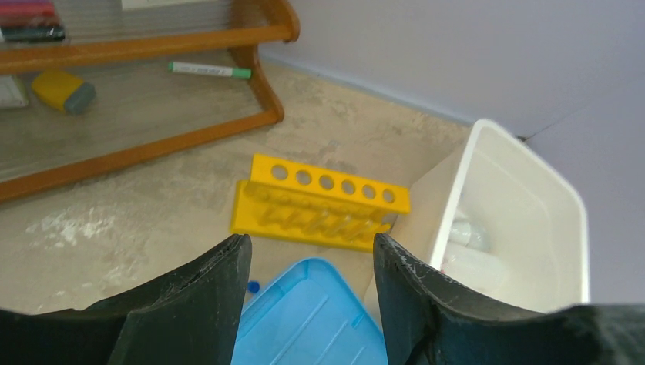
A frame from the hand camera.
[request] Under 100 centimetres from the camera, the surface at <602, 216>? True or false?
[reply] true
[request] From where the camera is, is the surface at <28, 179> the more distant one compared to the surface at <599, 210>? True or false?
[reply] false
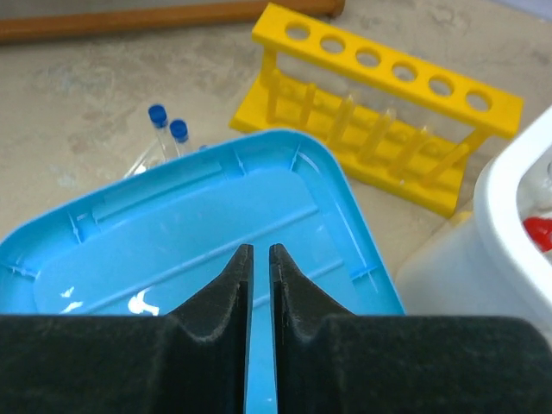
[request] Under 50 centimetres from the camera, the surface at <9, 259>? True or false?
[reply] true
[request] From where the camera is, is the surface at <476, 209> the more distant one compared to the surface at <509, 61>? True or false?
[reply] false
